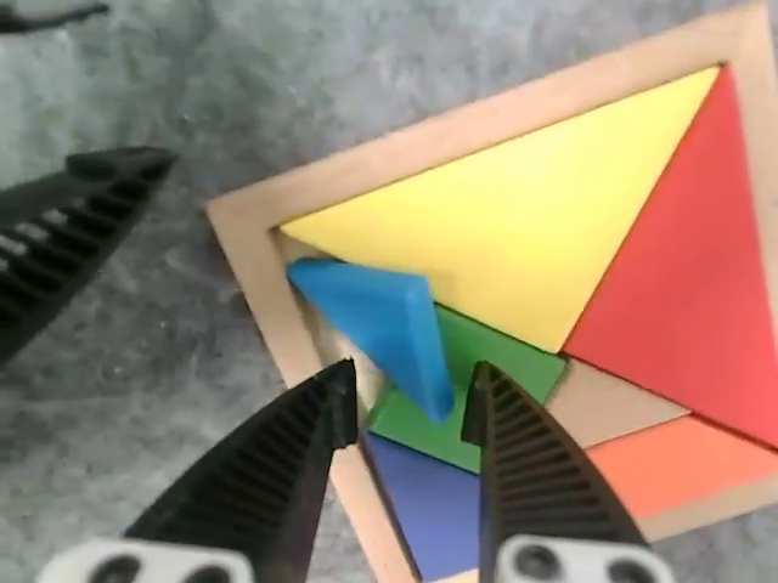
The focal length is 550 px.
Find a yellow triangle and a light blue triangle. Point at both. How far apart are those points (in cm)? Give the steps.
Yellow triangle: at (511, 232), depth ≈ 12.2 cm
Light blue triangle: at (378, 321), depth ≈ 11.8 cm
Difference in the image plane ≈ 3.5 cm
Depth difference = 12.2 - 11.8 = 0.4 cm
Distance = √(difference in the image plane² + depth difference²) = √(3.5² + 0.4²) = 3.5 cm
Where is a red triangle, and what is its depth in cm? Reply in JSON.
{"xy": [681, 279], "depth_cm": 12.6}
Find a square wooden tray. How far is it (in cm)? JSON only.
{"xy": [244, 232], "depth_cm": 12.2}
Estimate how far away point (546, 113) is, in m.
0.12
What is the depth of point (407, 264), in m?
0.12
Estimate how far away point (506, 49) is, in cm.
12.0
